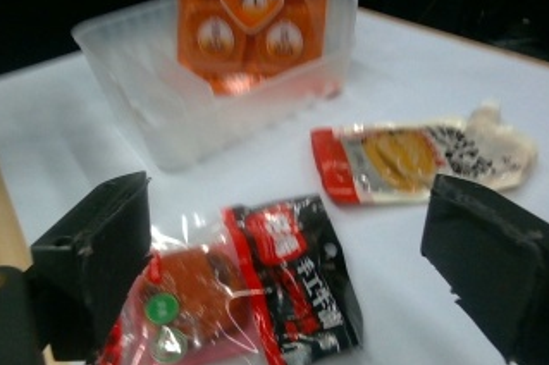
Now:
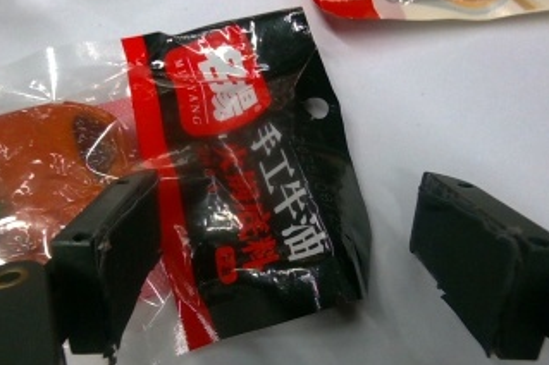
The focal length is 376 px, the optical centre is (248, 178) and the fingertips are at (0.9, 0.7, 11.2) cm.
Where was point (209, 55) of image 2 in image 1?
[270, 219]
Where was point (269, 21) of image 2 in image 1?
[302, 201]
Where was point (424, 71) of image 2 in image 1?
[386, 231]
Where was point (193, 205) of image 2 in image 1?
[270, 301]
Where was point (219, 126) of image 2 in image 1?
[279, 259]
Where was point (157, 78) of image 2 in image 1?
[244, 232]
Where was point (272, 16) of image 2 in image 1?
[303, 198]
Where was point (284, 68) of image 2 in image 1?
[311, 227]
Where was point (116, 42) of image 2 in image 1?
[218, 210]
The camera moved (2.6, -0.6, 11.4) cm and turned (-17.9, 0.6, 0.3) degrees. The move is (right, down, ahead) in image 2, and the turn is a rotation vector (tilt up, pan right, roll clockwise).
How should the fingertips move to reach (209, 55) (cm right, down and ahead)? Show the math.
Same point in image 1: (270, 219)
Lens distortion: small
With the camera's turn undone = (270, 219) rotated by (17.9, -0.6, -0.3) degrees = (266, 100)
Parallax in x = 266 - 209 = 57 px
Pixels from centre = 266 - 248 = 18 px
Depth = (focal length × move right - pixels from centre × move ahead) / parallax = (376 × 2.6 - 18 × 11.4) / 57 = (977.6 - 205.2) / 57 = 772.4 / 57 = 13.6 cm
Right of the camera = (x - centre x) × depth / focal length = (209 - 248) × 13.6 / 376 = -1.4 cm
Down from the camera = (y - centre y) × depth / focal length = (55 - 178) × 13.6 / 376 = -4.4 cm
From the fingertips = (right, down, depth) - fingertips = (-1.4, -4.4, 13.6) - (0.9, 0.7, 11.2) = (-2.3, -5.1, 2.4) cm
Between the fingers? no
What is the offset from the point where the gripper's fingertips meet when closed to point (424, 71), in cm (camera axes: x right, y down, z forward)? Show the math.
Same point in image 1: (386, 231)
Lens distortion: small
With the camera's turn undone = (386, 231) rotated by (17.9, -0.6, -0.3) degrees = (382, 112)
Parallax in x = 382 - 424 = -42 px
Pixels from centre = 382 - 248 = 134 px
Depth = (focal length × move right - pixels from centre × move ahead) / parallax = (376 × 2.6 - 134 × 11.4) / (-42) = (977.6 - 1527.6) / (-42) = -550 / (-42) = 13.1 cm
Right of the camera = (x - centre x) × depth / focal length = (424 - 248) × 13.1 / 376 = 6.1 cm
Down from the camera = (y - centre y) × depth / focal length = (71 - 178) × 13.1 / 376 = -3.7 cm
From the fingertips = (right, down, depth) - fingertips = (6.1, -3.7, 13.1) - (0.9, 0.7, 11.2) = (5.2, -4.4, 1.9) cm
Between the fingers? no
